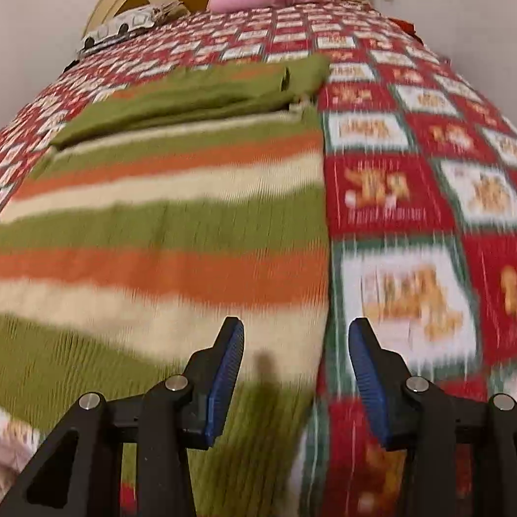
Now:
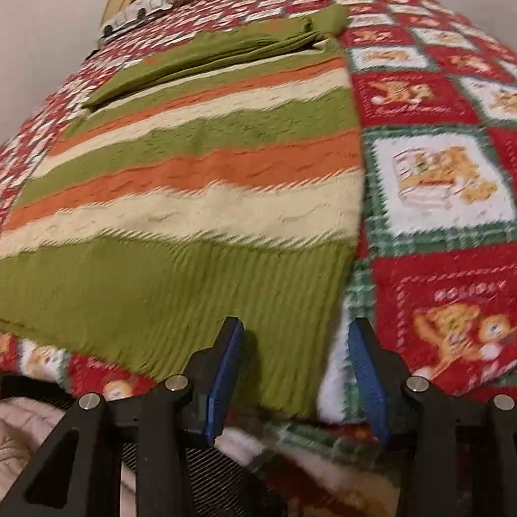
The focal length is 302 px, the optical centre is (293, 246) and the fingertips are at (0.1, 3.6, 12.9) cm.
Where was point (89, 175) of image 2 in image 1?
[53, 244]
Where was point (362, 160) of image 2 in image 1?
[327, 284]
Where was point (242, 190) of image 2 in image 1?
[204, 308]
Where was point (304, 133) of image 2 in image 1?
[269, 240]
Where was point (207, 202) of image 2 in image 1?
[169, 316]
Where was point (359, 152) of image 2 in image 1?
[325, 274]
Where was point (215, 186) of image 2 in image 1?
[177, 297]
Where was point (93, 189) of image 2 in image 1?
[57, 264]
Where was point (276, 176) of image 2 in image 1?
[238, 296]
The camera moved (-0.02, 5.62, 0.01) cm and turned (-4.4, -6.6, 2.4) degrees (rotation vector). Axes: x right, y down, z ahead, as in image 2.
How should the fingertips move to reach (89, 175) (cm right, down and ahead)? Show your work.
In image 1: (53, 244)
Lens distortion: too large to triangulate
Depth by eye ≈ 23.5 cm
Right of the camera ≈ -19.6 cm
Down from the camera ≈ -6.9 cm
From the fingertips = (right, down, depth) - fingertips = (-19.6, -6.9, 23.5) - (0.1, 3.6, 12.9) = (-19.7, -10.5, 10.6) cm
If I closed now, would that point be between the fingertips? no
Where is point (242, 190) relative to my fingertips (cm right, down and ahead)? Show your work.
In image 1: (204, 308)
Lens distortion: small
With the camera's turn undone = (204, 308) rotated by (4.4, 6.6, -2.4) degrees = (244, 286)
Disparity in y = 286 - 190 = 96 px
Pixels from centre = 286 - 246 = 40 px
Depth = (focal length * move down - pixels from centre * move ahead) / disparity = (302 * 5.62 - 40 * 0.01) / 96 = (1697.24 - 0.4) / 96 = 1696.84 / 96 = 17.7 cm
Right of the camera ≈ -3.1 cm
Down from the camera ≈ -3.4 cm
From the fingertips = (right, down, depth) - fingertips = (-3.1, -3.4, 17.7) - (0.1, 3.6, 12.9) = (-3.2, -7.0, 4.8) cm
If I closed now, would that point be between the fingertips? no
